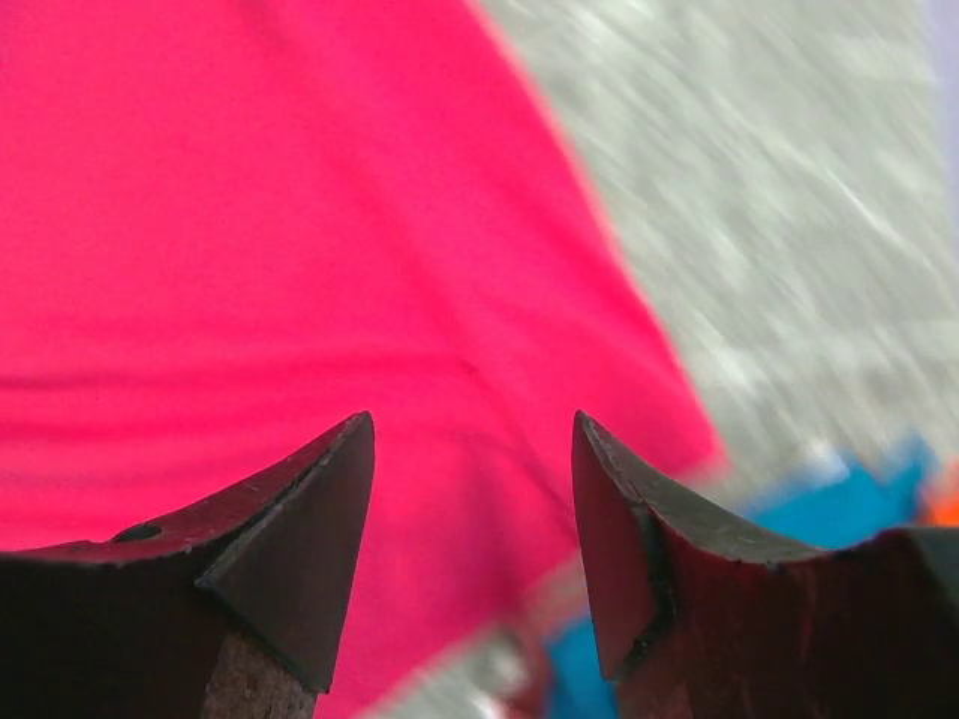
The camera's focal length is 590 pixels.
Report the depth value at the red cloth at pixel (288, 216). (in millimeters) 217 millimeters
Is it a move to the right to line the TCP up with the red cloth? True or false? false
